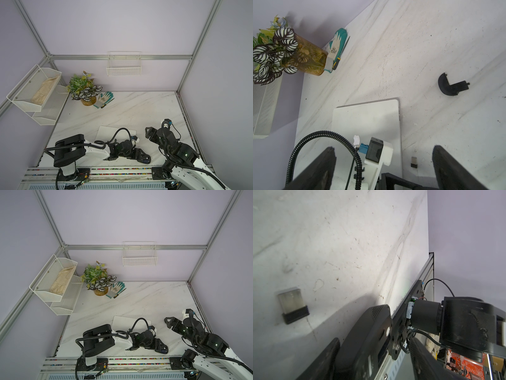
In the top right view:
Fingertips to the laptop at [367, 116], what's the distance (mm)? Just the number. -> 291
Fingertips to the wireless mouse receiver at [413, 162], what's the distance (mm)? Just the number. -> 230
